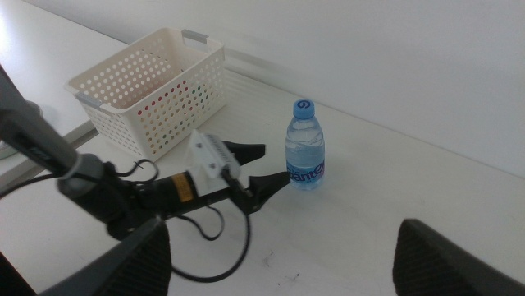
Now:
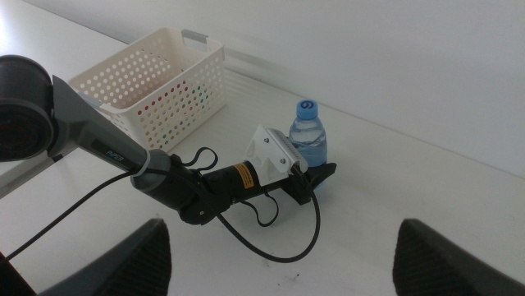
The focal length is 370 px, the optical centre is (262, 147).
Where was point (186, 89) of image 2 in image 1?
[186, 89]
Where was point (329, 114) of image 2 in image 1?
[329, 114]
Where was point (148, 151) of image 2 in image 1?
moved
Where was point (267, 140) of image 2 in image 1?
moved
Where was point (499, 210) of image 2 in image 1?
[499, 210]
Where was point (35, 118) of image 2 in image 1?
moved
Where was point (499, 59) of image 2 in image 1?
[499, 59]
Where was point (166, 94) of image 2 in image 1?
[166, 94]
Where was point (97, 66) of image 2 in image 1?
[97, 66]
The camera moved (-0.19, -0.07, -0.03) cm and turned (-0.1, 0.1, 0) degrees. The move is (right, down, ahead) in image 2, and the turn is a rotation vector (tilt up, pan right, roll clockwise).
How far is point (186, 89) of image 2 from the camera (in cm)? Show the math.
Match in image 1: (186, 89)
Lens distortion: small
Corrected for the turn = (186, 89) rotated by (0.1, -0.1, 0) degrees = (185, 88)
Parallax in x = 185 − 186 = -1 px, too small to triangulate
Depth ≈ 69.1 cm
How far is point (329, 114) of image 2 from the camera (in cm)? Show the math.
Match in image 1: (329, 114)
Lens distortion: small
Corrected for the turn = (329, 114) rotated by (0.1, -0.1, 0) degrees = (328, 113)
Parallax in x = 328 − 329 = -1 px, too small to triangulate
Depth ≈ 77.2 cm
